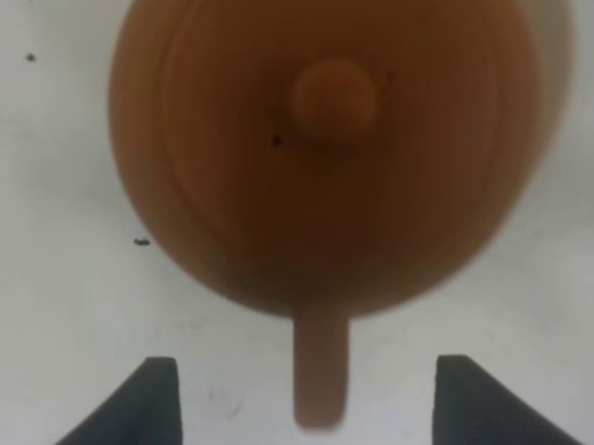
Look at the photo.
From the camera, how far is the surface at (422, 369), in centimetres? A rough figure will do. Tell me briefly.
The distance between the lens and the surface at (422, 369) is 19 centimetres.
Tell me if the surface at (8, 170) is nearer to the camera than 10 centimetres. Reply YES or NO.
NO
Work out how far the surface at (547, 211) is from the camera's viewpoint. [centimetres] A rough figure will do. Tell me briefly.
From the viewpoint of this photo, the surface at (547, 211) is 17 centimetres away.
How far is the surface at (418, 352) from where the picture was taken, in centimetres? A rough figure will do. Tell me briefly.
Measured from the camera, the surface at (418, 352) is 18 centimetres away.
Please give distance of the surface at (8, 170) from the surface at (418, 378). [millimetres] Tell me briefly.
The surface at (8, 170) and the surface at (418, 378) are 139 millimetres apart.
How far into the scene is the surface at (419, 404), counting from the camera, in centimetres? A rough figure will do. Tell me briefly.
Looking through the camera, the surface at (419, 404) is about 19 centimetres away.
